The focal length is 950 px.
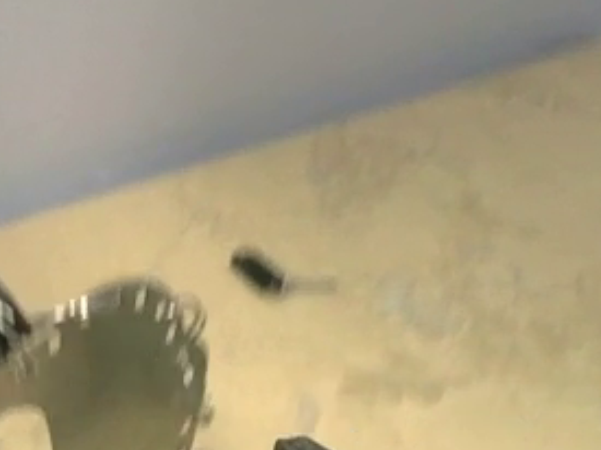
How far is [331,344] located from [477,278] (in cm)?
11.4

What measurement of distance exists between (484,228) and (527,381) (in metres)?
0.152

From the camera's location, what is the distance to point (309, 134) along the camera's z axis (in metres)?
0.834

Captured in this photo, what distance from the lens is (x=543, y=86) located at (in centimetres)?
87.9

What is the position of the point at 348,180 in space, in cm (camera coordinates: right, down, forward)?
(3.2, -3.4, 77.0)

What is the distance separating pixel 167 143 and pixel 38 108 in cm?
12.0

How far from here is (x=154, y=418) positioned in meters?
0.208

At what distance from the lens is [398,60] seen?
0.883 m

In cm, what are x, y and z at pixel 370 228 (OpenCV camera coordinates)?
(4.5, 0.3, 71.8)

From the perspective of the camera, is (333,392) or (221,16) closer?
(333,392)

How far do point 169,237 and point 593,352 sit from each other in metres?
0.295

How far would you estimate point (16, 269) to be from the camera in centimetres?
68.9

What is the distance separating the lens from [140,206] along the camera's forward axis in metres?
0.754

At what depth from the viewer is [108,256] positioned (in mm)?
700

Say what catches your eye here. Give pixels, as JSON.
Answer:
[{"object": "keyring", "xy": [114, 429]}]

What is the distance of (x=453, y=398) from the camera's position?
579mm

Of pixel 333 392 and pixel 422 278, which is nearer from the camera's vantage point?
pixel 333 392
